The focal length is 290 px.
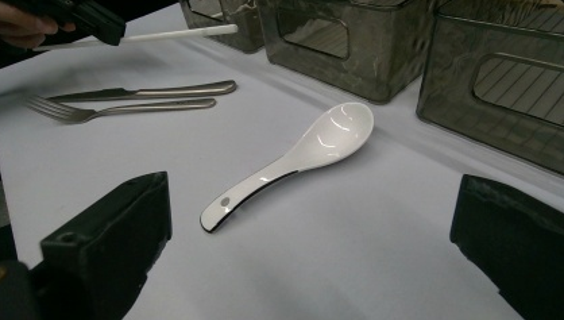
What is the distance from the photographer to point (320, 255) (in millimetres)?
157

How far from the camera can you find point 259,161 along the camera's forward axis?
0.216 metres

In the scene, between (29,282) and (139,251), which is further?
(139,251)

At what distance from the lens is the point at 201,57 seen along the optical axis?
1.176ft

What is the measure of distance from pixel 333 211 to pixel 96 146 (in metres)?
0.221

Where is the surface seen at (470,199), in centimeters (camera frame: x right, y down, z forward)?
(5.0, 1.0, 7.7)

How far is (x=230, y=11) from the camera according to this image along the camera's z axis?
0.320 m

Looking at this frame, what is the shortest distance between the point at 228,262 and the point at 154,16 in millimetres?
503

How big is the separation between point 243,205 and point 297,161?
4.7 centimetres

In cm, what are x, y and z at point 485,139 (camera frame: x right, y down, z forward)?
(13.3, -1.3, 19.2)

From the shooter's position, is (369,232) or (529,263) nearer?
(529,263)

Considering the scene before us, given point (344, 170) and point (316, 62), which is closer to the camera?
point (344, 170)

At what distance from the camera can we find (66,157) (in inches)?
10.21

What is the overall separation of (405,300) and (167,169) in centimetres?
18.1

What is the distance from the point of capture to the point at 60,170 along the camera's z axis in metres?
0.247

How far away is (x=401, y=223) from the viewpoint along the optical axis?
163 millimetres

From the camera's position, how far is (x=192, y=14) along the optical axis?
389 millimetres

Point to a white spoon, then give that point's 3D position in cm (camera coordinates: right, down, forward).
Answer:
(296, 160), at (1.0, 0.0, 20.1)
